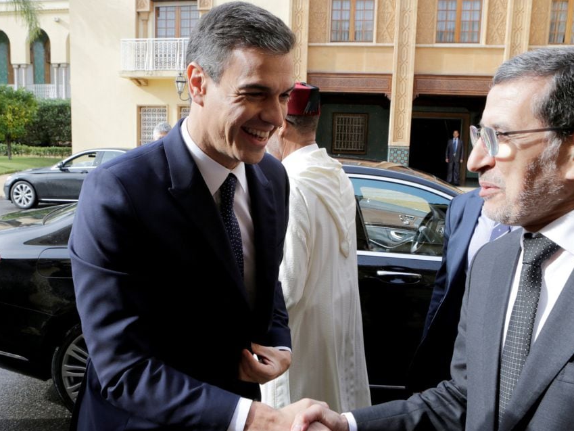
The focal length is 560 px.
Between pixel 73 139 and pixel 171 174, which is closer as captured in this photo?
pixel 171 174

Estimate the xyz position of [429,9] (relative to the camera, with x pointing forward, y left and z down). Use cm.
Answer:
(1997, -509, -735)

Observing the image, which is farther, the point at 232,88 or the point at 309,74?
the point at 309,74

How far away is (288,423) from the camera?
1.63m

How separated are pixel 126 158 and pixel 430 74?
20.1m

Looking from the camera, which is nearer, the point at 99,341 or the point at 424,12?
the point at 99,341

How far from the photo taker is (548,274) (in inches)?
54.9

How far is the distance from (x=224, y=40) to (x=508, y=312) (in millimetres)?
1114

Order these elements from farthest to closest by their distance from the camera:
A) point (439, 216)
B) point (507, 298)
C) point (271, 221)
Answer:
point (439, 216) > point (271, 221) > point (507, 298)

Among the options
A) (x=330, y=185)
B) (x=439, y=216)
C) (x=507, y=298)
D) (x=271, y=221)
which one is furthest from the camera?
(x=439, y=216)

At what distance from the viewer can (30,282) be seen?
359 cm

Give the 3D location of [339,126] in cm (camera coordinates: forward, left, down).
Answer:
(2285, -213, -361)

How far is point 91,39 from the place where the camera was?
2274cm

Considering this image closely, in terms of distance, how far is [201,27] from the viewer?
1.71 metres

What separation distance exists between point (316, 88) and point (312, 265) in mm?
981

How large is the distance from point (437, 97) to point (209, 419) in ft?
71.0

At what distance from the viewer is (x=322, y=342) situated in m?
2.82

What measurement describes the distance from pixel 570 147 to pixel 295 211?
4.95 feet

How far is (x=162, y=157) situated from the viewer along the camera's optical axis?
1.70m

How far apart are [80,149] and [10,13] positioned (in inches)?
708

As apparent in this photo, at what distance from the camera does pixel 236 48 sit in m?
1.67

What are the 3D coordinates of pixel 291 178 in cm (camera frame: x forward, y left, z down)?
(282, -2, -19)

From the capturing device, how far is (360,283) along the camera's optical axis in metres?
3.64
